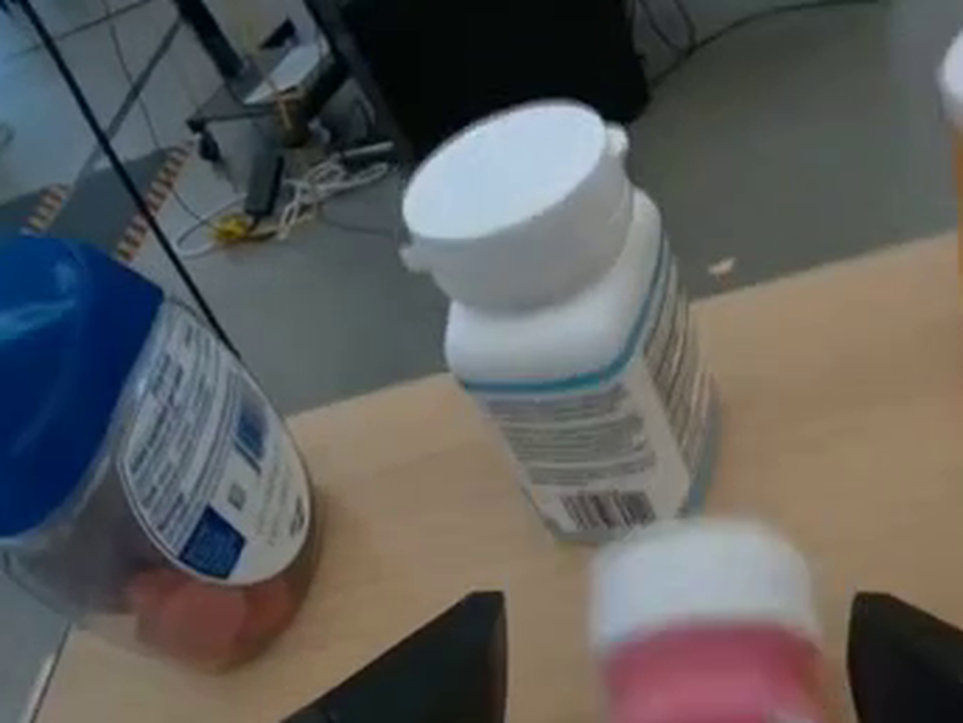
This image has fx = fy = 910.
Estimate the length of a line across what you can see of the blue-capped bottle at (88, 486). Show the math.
True size ≈ 6.7 cm
Edge pixels: (6, 569), (228, 347)
Size in the image = sqrt((228 - 6)^2 + (569 - 347)^2) = 314 px
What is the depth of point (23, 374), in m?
0.162
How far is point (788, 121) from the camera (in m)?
2.054
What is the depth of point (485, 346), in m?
0.165
